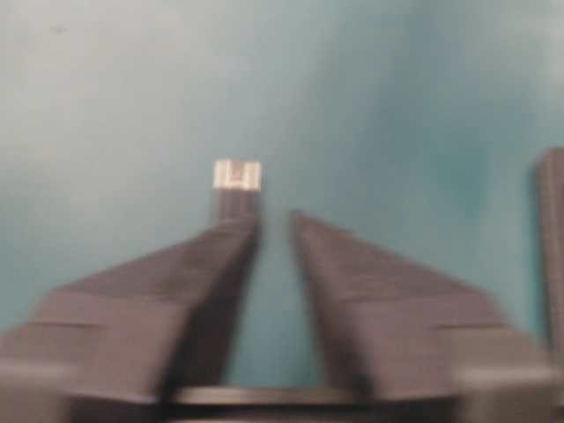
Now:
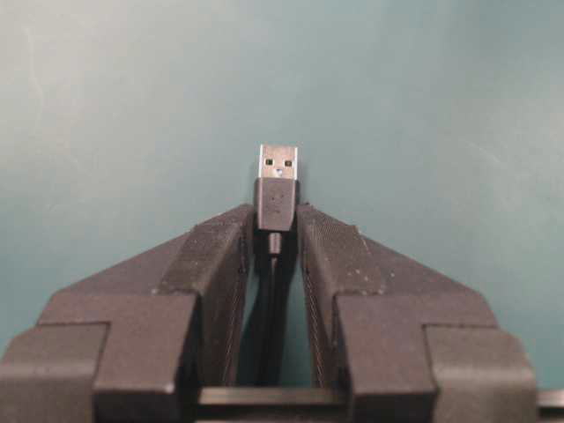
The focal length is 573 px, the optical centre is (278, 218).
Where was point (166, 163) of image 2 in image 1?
[138, 206]
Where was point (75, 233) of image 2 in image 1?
[61, 259]
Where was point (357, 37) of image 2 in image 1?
[299, 112]
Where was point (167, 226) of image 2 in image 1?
[136, 256]
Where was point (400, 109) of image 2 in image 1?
[329, 170]
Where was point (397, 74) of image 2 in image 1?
[329, 143]
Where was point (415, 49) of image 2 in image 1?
[344, 124]
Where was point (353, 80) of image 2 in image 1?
[293, 146]
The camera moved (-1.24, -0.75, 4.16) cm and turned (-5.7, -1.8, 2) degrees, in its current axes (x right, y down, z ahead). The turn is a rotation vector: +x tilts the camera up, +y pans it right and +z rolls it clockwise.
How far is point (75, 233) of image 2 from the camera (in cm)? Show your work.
Same point in image 1: (61, 259)
Lens distortion: small
Without the rotation = (61, 259) rotated by (5.7, 1.8, -2) degrees = (82, 209)
Parallax in y = 209 - 233 = -24 px
Pixels from centre = 209 - 218 = -9 px
Depth = (focal length × move down - pixels from centre × move ahead) / parallax = (573 × (-0.75) - (-9) × 4.16) / (-24) = (-429.75 - (-37.44)) / (-24) = -392.31 / (-24) = 16.3 cm
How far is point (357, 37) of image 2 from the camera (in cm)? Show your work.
Same point in image 1: (299, 112)
Lens distortion: small
Without the rotation = (299, 112) rotated by (5.7, 1.8, -2) degrees = (313, 51)
Parallax in x = 313 - 357 = -44 px
Pixels from centre = 313 - 278 = 35 px
Depth = (focal length × move right - pixels from centre × move ahead) / parallax = (573 × (-1.24) - 35 × 4.16) / (-44) = (-710.52 - 145.6) / (-44) = -856.12 / (-44) = 19.5 cm
